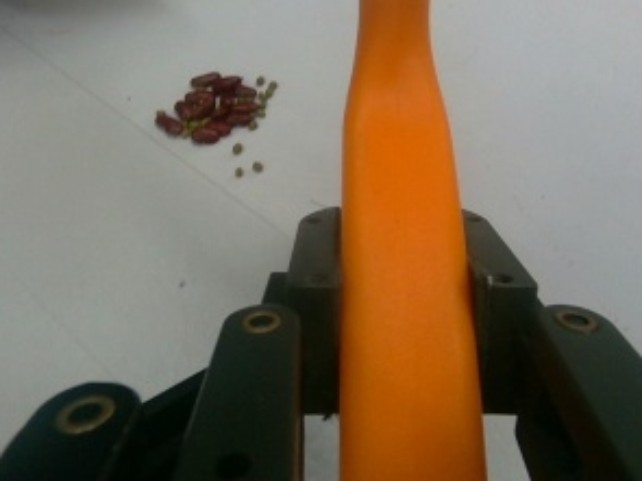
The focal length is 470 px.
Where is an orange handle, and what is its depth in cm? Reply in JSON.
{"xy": [410, 410], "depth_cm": 7.2}
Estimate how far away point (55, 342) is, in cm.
19.6
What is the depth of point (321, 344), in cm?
7.9
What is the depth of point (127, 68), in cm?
28.1
